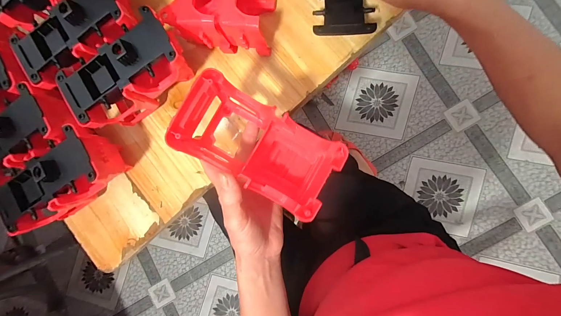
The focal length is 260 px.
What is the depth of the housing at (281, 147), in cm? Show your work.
Edge pixels: (183, 101), (325, 182)
True size ≈ 16.9 cm
Size in the image = √((325 - 183)² + (182 - 101)²) = 163 px
Distance = focal length × true size / size in the image = 260 × 16.9 / 163 = 27.0 cm
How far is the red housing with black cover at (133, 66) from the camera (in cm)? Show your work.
Edge pixels: (75, 117), (174, 39)
True size ≈ 16.7 cm
Size in the image = √((174 - 75)² + (117 - 39)²) = 126 px
Distance = focal length × true size / size in the image = 260 × 16.7 / 126 = 34.5 cm
